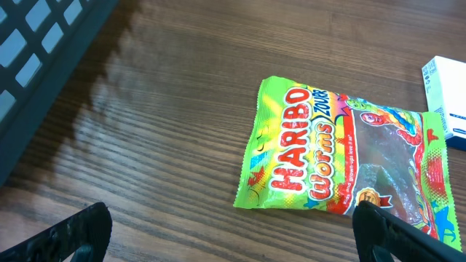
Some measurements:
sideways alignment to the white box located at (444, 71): 0.232 meters right
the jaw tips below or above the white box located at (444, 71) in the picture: below
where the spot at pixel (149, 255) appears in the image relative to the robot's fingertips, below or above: below
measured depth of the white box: 0.258 meters
